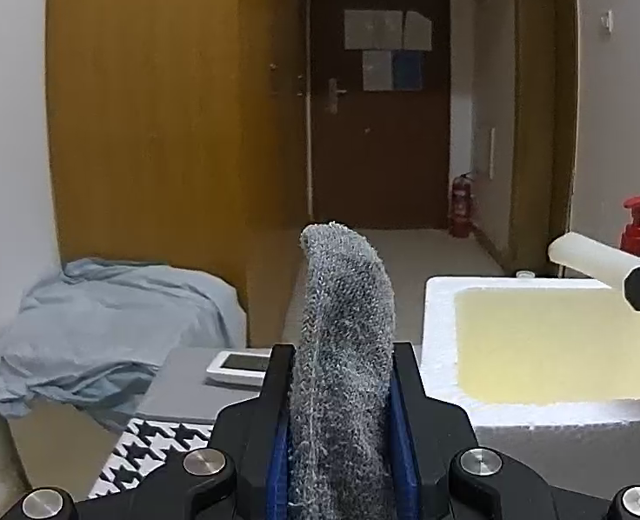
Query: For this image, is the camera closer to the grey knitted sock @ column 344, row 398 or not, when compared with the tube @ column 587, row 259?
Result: Yes
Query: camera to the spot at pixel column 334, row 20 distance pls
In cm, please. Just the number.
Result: 361.5
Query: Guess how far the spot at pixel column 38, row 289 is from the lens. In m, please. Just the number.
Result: 1.363
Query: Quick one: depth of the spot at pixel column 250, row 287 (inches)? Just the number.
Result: 62.8
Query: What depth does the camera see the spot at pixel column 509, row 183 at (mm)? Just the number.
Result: 2964
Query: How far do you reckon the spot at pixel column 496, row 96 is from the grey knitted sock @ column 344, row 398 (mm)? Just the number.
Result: 3342
